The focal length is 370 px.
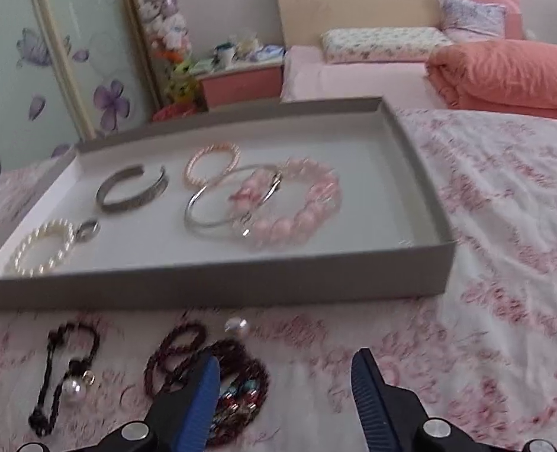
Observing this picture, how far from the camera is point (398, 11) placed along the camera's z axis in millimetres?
1752

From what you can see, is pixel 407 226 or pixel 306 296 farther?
pixel 407 226

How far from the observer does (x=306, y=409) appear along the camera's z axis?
0.135m

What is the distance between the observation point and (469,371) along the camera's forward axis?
0.439 feet

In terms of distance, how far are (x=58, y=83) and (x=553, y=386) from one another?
1758mm

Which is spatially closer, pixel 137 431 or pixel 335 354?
pixel 137 431

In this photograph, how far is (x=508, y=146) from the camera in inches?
11.18

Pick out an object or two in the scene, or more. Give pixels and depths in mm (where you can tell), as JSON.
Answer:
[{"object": "grey tray", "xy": [424, 192], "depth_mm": 203}, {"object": "red beads", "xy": [222, 381]}, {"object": "floral tabletop", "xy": [554, 299], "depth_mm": 153}]

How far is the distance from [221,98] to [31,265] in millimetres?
1826

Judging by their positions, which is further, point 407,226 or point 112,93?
point 112,93

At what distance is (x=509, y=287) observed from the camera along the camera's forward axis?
0.541 feet

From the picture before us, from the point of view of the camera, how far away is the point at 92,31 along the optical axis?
4.896ft

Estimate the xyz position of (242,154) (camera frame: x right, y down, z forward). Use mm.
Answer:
(-31, -62, 314)

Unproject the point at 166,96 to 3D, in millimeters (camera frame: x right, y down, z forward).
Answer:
(-722, -854, 2203)

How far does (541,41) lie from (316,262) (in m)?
2.670

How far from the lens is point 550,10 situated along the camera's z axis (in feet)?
5.191

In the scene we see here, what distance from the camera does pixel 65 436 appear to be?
0.133 meters

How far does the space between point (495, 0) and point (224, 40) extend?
1.663 metres
